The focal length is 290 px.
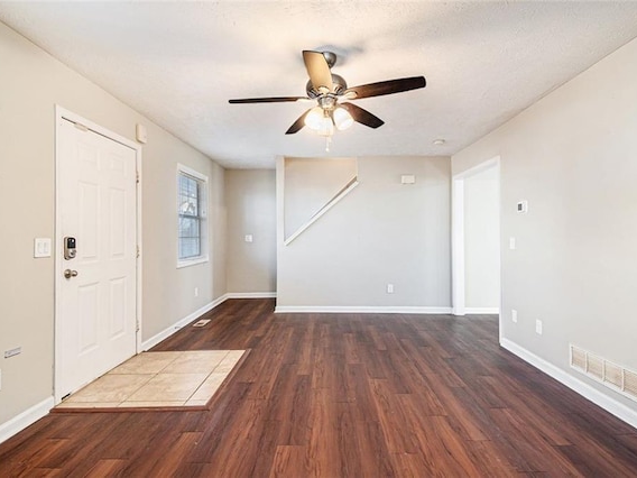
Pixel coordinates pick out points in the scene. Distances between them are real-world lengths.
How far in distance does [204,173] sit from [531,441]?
4881 mm

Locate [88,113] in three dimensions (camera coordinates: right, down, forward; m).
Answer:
(-1.84, -1.00, 2.42)

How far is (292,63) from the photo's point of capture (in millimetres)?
2091

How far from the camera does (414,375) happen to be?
99.6 inches

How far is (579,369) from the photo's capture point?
2.20 meters

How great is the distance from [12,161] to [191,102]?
1378 millimetres

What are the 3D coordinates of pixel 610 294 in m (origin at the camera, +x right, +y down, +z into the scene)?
(2.03, 0.39, 1.96)

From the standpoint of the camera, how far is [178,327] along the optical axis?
12.7 ft

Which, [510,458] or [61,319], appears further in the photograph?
[61,319]

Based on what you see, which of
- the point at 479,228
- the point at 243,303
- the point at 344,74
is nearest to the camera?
the point at 344,74

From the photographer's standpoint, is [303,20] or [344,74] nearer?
[303,20]

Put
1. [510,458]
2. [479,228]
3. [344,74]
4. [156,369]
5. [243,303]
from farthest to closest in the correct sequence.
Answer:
[243,303]
[479,228]
[156,369]
[344,74]
[510,458]

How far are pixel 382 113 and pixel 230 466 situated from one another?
3.05m

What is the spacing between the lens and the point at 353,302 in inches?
186

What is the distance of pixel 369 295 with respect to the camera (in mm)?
4718

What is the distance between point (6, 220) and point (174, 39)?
149cm

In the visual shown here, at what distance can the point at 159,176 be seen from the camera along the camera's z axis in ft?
11.4

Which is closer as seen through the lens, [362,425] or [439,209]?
[362,425]

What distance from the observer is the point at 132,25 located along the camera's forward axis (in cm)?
176

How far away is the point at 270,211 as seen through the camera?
582 centimetres

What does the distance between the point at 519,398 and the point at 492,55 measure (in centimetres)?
248

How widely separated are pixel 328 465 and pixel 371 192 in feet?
12.5

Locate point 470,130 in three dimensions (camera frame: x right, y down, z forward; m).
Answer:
(1.80, -1.27, 3.40)
